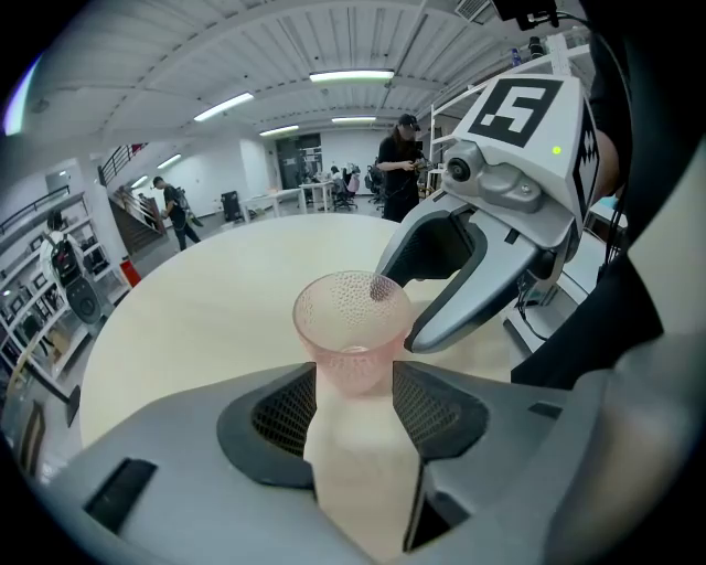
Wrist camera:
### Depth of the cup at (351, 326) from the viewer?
6 inches.

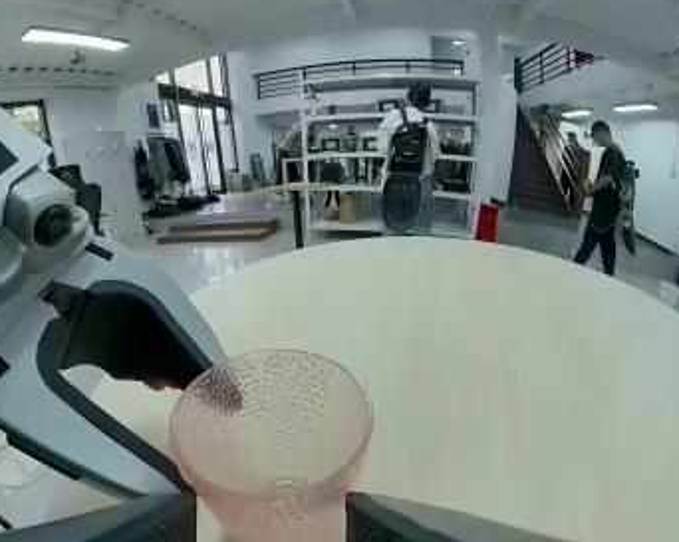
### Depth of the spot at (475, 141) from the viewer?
142 inches.

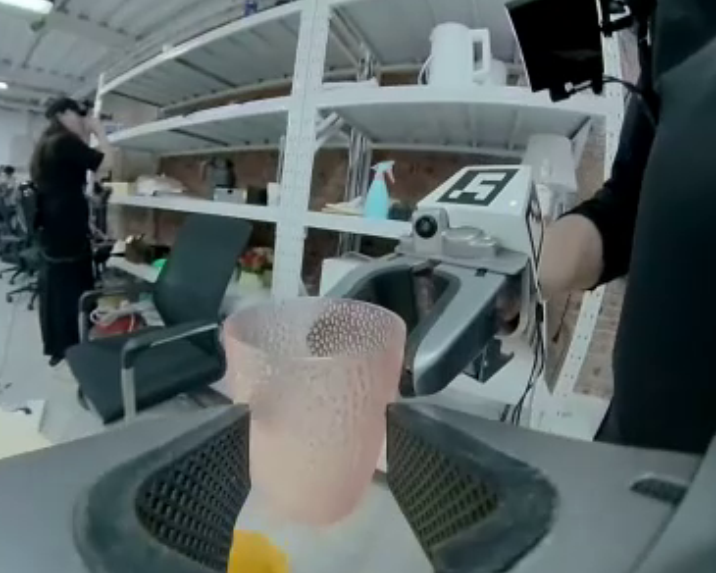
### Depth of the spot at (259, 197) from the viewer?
47 inches.

